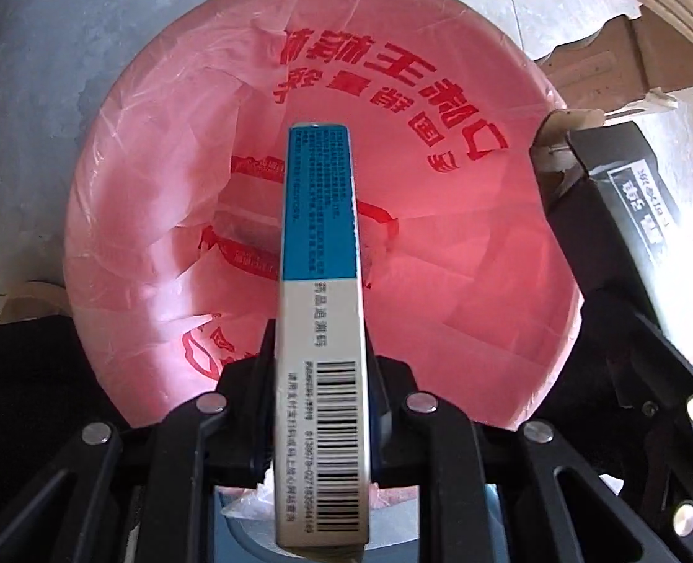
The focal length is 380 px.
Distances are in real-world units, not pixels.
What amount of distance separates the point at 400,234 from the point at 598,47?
26.1cm

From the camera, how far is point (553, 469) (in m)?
0.061

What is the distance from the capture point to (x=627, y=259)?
83 millimetres

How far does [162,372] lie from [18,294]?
29.8 centimetres

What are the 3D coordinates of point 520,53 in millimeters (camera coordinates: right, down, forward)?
(91, -111, 153)

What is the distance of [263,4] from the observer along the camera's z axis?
0.123m

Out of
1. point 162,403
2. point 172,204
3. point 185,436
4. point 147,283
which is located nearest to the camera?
point 185,436

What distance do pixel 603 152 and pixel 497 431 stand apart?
0.082 meters

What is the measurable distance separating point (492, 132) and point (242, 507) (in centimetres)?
23.9

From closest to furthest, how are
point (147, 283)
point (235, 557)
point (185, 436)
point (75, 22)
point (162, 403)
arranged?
point (185, 436) → point (162, 403) → point (147, 283) → point (235, 557) → point (75, 22)

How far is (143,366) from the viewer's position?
0.143 m

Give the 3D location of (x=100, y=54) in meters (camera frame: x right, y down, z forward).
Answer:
(-0.282, -0.255, 0.313)

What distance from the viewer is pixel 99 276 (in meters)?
0.124

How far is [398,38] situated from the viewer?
170mm

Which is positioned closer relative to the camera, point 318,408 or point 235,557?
point 318,408

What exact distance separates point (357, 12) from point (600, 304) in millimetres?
159

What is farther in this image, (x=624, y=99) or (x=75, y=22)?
(x=75, y=22)

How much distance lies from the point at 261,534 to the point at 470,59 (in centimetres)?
38.5

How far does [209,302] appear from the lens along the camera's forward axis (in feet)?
0.855

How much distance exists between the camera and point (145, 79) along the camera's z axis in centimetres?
11.4

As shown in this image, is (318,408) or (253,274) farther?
(253,274)

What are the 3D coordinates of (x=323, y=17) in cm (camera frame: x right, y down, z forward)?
(-0.9, -12.4, 14.9)

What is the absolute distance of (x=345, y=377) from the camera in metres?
0.077
